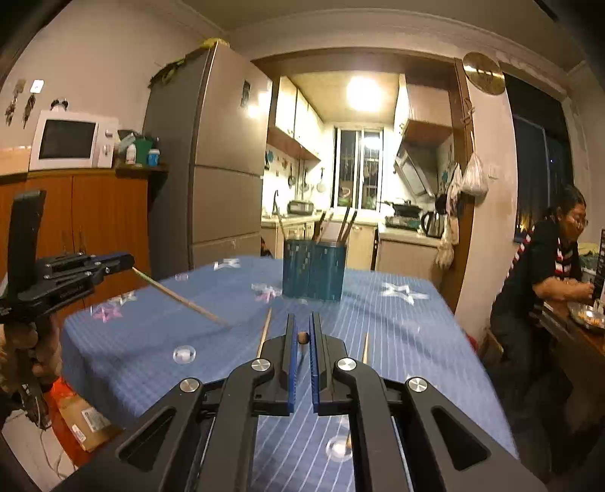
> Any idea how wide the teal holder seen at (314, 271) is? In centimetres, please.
14.3cm
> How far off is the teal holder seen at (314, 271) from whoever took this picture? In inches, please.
20.9in
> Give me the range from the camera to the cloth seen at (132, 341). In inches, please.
11.8in
